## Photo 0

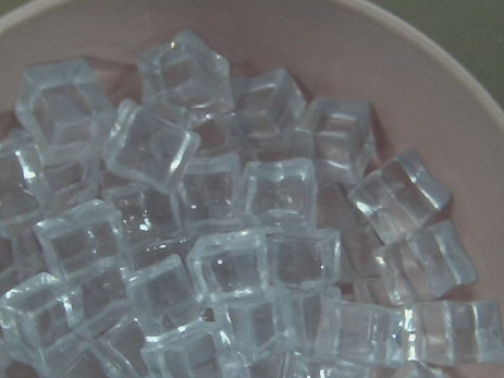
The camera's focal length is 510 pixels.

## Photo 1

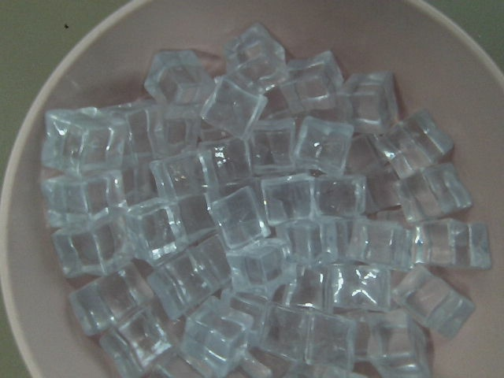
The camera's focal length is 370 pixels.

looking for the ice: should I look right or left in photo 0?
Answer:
right
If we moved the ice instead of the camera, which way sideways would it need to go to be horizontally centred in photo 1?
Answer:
left
